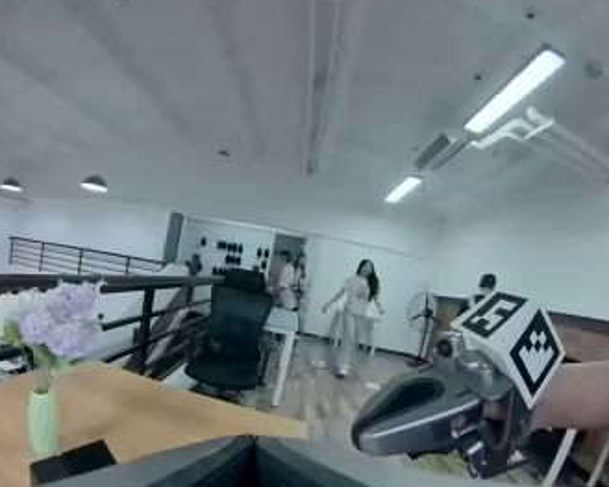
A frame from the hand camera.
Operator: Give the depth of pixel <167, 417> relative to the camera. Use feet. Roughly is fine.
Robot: 2 feet.
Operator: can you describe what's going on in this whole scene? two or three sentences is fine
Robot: it's an indoor room with white walls, a sloping white ceiling and bright lights, and a few people are standing or walking around in the back. a wooden table with purple flowers in a light green vase is on the left, near a black office chair and a dark railing. on the right there's a grey gripper-like device with black and white square markers, and a standing fan further back.
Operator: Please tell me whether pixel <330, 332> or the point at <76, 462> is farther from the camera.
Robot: Pixel <330, 332>.
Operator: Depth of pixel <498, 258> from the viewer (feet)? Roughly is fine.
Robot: 13 feet.
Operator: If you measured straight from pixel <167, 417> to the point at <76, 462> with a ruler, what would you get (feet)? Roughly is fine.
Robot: 1 foot.
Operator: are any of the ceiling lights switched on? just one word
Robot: yes
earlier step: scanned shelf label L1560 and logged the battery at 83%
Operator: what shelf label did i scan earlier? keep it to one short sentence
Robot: you scanned shelf label L1560.
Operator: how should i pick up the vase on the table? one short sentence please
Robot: grip the vase gently around its body and keep it upright so the flowers don't tip out.
